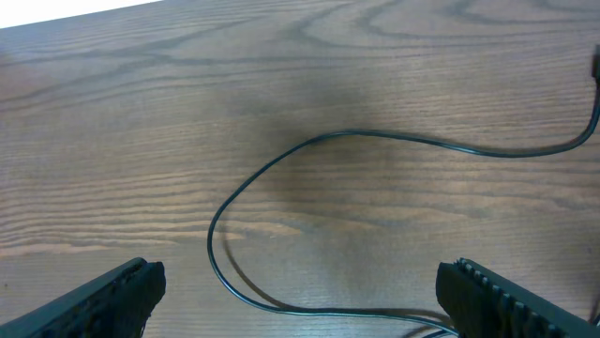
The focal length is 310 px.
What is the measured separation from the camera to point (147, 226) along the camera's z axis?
0.332 meters

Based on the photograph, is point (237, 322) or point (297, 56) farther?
point (297, 56)

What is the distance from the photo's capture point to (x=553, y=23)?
0.343 m

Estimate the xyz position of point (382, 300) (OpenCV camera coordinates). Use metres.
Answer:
(0.073, 0.120, 0.276)

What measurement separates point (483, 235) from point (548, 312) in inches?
9.75

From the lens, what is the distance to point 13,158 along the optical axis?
38.8 cm

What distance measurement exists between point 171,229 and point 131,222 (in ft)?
0.162

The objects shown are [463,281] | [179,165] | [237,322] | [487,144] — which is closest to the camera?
[463,281]

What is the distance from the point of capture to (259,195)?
1.066 feet

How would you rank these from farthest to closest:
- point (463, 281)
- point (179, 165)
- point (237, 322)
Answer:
point (179, 165), point (237, 322), point (463, 281)

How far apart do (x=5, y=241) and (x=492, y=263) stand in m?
0.522

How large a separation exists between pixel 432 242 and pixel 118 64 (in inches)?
17.76

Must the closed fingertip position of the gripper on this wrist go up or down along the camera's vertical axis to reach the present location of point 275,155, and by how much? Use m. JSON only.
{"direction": "up", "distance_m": 0.049}

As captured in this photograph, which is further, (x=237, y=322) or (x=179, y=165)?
(x=179, y=165)

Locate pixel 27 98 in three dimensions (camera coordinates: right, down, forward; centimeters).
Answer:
(-38.2, -9.9, 41.8)

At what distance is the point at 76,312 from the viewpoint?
0.062 meters

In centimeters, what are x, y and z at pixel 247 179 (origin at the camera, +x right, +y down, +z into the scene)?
(-6.0, 1.1, 33.2)

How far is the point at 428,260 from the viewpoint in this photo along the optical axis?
0.924 feet

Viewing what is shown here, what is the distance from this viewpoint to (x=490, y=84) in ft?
1.081

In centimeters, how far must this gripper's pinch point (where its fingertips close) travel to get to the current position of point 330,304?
20.9

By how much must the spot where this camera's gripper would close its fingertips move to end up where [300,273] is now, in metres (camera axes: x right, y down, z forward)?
(-0.001, 0.067, 0.199)

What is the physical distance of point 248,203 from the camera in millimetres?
324

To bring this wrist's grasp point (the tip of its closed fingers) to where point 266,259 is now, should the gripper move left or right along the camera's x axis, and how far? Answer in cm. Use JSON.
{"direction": "left", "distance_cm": 3.4}

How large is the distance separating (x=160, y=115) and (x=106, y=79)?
110 millimetres

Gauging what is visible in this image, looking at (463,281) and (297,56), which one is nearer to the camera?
(463,281)

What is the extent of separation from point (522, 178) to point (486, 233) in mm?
67

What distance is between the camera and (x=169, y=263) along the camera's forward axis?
315 mm
